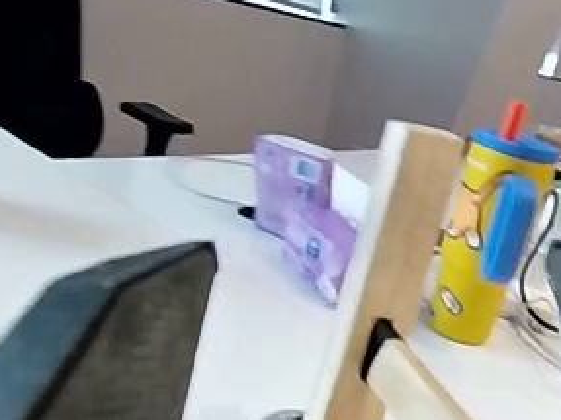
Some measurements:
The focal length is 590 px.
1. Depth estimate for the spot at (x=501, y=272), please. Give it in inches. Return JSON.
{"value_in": 19.1}
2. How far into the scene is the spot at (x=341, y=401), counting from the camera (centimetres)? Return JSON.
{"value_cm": 24.5}
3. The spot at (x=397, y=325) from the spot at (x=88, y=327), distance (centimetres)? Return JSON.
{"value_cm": 18.0}
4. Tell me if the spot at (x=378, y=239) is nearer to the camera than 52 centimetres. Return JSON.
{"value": true}
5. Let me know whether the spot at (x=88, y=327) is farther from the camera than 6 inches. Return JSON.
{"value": false}
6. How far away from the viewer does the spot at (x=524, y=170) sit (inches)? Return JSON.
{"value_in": 19.8}
